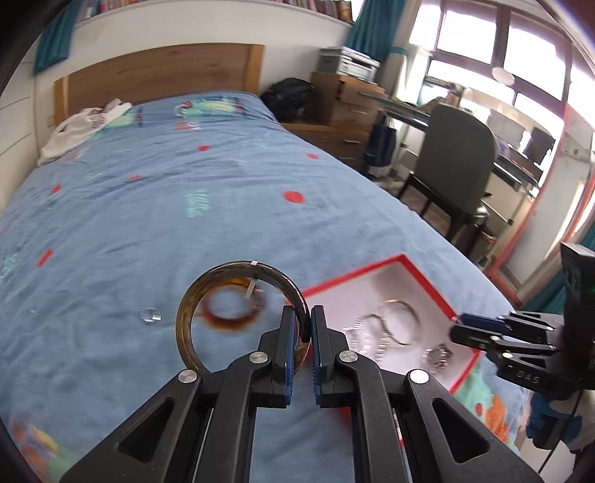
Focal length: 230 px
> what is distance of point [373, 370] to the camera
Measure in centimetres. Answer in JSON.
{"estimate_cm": 7.0}
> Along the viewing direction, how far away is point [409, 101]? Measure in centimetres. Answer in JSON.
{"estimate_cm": 149.6}
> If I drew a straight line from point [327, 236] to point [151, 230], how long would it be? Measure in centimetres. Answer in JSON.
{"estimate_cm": 30.5}
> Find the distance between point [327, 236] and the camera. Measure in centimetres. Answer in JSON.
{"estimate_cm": 38.9}
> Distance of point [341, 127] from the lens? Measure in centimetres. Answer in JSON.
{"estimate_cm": 154.5}
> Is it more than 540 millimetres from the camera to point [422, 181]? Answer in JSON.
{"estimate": true}
